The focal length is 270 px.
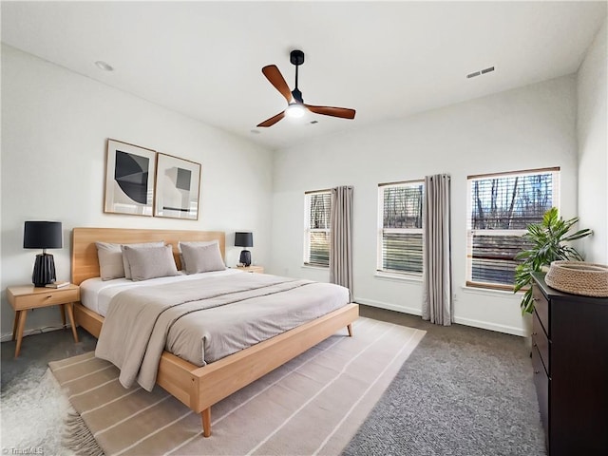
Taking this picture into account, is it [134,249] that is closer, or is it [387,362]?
[387,362]

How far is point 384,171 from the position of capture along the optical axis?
177 inches

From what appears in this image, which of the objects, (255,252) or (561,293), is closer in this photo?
(561,293)

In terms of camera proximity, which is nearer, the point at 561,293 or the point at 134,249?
the point at 561,293

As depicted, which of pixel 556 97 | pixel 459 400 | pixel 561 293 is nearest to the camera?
pixel 561 293

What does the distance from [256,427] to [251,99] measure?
3.71m

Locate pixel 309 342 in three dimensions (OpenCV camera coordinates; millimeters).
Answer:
(48, 1051, 2498)

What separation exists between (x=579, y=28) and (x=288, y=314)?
11.8 ft

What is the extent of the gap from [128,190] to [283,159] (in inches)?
120

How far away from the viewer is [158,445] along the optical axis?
5.07 ft

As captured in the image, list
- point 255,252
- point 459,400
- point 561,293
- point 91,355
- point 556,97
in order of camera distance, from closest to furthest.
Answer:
1. point 561,293
2. point 459,400
3. point 91,355
4. point 556,97
5. point 255,252

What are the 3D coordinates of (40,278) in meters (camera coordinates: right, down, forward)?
(-2.72, 0.52, 2.81)

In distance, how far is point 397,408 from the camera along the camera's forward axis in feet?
6.30

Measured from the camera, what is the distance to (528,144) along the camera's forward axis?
3.30m

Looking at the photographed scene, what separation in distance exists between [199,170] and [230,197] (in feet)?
2.55

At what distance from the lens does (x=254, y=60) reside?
2.92m

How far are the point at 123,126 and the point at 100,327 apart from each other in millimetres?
2612

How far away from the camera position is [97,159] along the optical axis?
348 cm

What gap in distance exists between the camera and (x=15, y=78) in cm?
286

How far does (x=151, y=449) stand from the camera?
4.94ft

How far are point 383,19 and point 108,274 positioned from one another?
12.9ft

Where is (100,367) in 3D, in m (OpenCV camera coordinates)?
(-1.76, 1.21, 2.36)

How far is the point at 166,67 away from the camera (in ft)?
10.2
